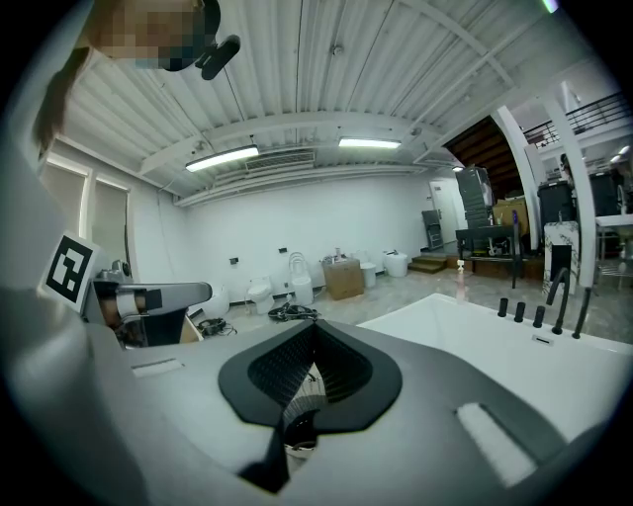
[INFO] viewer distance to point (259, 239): 3.1 m.
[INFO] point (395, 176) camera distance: 3.5 m.
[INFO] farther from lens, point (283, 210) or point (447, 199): Point (447, 199).
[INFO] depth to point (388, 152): 2.9 m.
